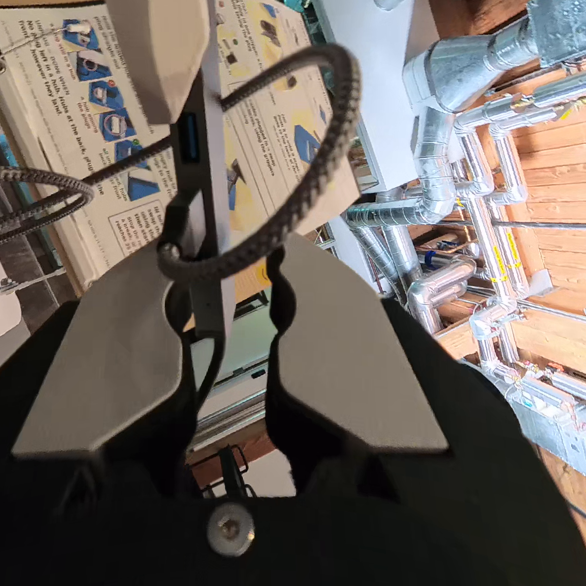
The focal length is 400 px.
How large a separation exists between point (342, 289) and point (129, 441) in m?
0.059

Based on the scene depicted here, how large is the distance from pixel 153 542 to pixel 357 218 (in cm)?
367.9

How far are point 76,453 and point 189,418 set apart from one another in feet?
0.069

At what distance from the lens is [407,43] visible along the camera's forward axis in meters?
2.756

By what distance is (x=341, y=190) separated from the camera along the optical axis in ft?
1.762

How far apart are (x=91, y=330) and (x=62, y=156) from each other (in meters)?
0.298

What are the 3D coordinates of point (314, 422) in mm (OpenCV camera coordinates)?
(3, 21, 72)

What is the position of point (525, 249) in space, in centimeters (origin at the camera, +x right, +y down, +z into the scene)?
(178.5, -38.1, 340.7)

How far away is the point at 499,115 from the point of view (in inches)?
91.26

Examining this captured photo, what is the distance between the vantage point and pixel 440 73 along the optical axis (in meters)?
2.503

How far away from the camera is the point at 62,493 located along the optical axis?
0.186 ft

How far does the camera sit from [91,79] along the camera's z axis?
318 mm

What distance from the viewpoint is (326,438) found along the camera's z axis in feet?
0.233

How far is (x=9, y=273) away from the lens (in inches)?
77.37

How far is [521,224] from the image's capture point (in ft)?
9.298

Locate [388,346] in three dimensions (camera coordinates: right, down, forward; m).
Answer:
(0.019, 0.010, 0.088)
